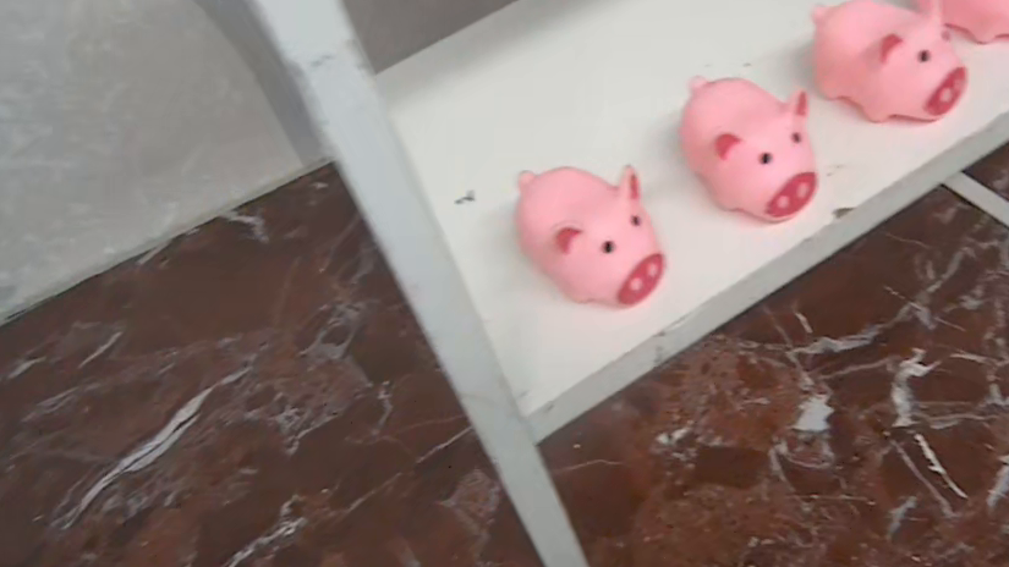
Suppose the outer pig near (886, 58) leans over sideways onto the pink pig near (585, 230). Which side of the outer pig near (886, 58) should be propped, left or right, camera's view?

Left

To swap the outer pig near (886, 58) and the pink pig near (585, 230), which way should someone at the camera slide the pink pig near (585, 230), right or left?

Right

